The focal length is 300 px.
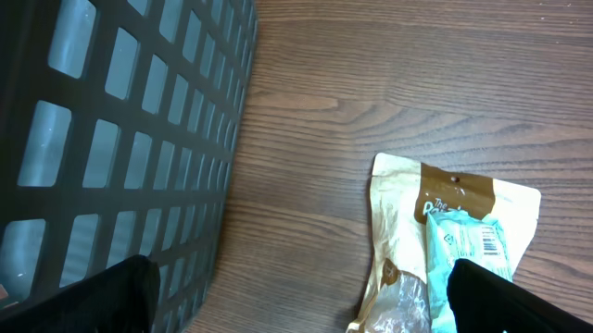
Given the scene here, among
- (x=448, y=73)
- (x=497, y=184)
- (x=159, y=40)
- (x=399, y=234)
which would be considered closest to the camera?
(x=159, y=40)

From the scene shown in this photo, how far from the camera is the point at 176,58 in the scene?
0.492ft

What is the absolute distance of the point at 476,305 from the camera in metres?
0.081

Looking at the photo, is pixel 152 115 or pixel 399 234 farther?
pixel 399 234

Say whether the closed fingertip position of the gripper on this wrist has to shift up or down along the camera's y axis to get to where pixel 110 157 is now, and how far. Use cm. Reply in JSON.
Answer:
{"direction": "up", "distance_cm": 3.7}

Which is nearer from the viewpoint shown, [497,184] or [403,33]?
[497,184]

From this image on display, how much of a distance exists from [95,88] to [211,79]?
0.105 m

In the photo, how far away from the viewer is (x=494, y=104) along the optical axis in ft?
0.960

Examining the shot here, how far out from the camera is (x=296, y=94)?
1.060 feet

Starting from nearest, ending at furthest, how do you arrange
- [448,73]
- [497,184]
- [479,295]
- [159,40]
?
[479,295]
[159,40]
[497,184]
[448,73]

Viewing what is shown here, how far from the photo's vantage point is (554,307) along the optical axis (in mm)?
64

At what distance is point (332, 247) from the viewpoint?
11.91 inches

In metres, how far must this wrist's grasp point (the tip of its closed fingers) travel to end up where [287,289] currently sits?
0.229

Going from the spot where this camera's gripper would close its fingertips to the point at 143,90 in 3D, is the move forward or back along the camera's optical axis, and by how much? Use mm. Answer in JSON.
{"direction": "forward", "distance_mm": 33}

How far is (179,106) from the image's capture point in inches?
6.38

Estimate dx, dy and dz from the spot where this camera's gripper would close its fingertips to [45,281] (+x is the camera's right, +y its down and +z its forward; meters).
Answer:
(-0.080, 0.003, 0.001)

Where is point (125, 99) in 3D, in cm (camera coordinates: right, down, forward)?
(-6.8, -2.7, 11.8)

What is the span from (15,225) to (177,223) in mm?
105

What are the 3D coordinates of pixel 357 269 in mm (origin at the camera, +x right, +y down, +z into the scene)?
(59, 101, 297)

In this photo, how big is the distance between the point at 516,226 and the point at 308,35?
0.278m

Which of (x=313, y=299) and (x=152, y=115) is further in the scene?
(x=313, y=299)

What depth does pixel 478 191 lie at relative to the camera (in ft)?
0.904

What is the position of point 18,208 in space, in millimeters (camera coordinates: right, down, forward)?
(-78, 12, 84)

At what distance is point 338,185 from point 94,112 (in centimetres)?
23.6

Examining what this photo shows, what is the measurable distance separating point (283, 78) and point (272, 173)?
104 mm

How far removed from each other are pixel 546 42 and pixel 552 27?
16 mm

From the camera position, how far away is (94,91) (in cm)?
10.2
